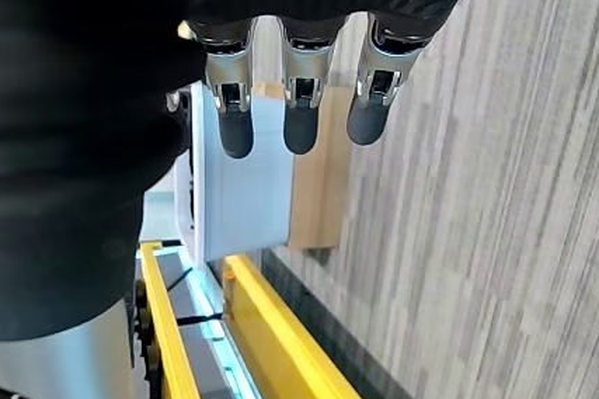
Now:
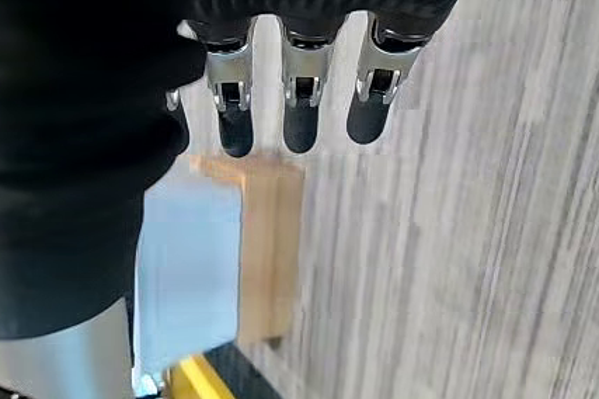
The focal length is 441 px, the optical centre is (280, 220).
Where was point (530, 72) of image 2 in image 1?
out of view
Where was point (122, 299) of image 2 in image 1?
on the gripper
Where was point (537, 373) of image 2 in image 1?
[551, 235]
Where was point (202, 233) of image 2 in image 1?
[262, 135]
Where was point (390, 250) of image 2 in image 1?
[430, 146]
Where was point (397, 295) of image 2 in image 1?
[433, 188]
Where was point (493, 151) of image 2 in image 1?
[524, 30]
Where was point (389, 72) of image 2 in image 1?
on the gripper
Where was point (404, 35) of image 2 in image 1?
on the gripper
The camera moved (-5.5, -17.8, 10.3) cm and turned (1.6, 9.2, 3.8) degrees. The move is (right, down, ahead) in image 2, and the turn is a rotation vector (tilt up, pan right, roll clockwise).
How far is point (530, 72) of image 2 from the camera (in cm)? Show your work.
Same point in image 1: out of view, so can't triangulate
Depth by eye ~ 52.1 cm
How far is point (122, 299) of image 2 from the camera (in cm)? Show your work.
Same point in image 1: it moves with the camera, so can't triangulate
Depth by eye ~ 7.7 cm
